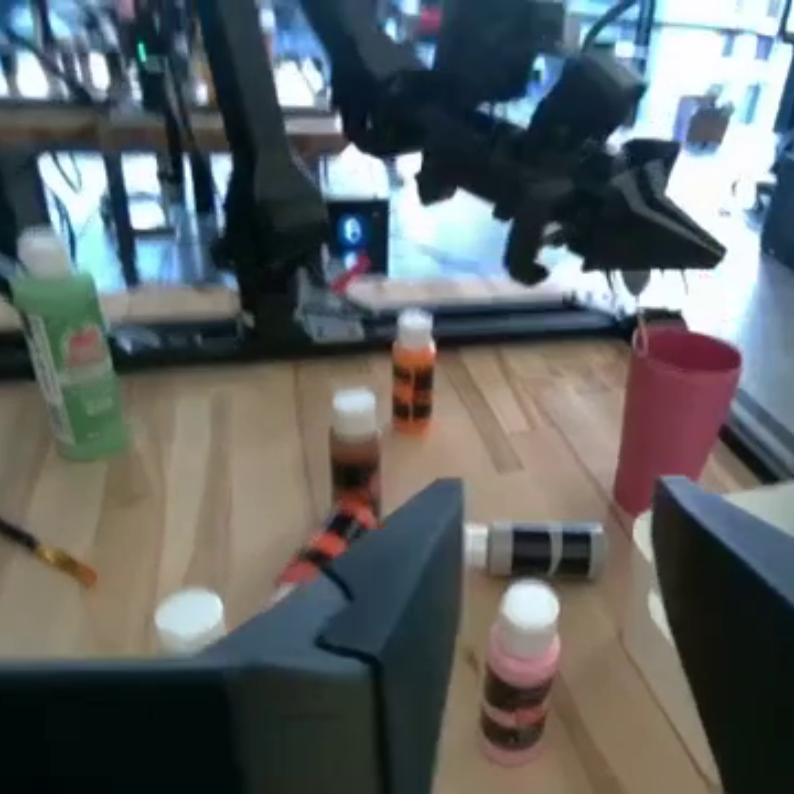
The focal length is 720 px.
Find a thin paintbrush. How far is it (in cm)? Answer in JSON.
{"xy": [56, 559], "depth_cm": 44.0}
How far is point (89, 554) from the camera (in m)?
0.451
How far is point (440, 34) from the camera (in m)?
0.445
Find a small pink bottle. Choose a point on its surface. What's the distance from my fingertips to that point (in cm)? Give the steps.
Where the fingertips would meet: at (574, 511), depth ≈ 10.9 cm
Small pink bottle: at (521, 660), depth ≈ 32.3 cm
Forward = object depth − fingertip depth = 32.3 − 10.9 = 21.4 cm
Right of the fingertips ≈ -0.3 cm
Down from the fingertips ≈ 10.4 cm
Straight-line distance = √(forward² + right² + down²) = √(21.4² + (-0.3)² + 10.4²) = 23.8 cm
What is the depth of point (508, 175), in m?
0.451
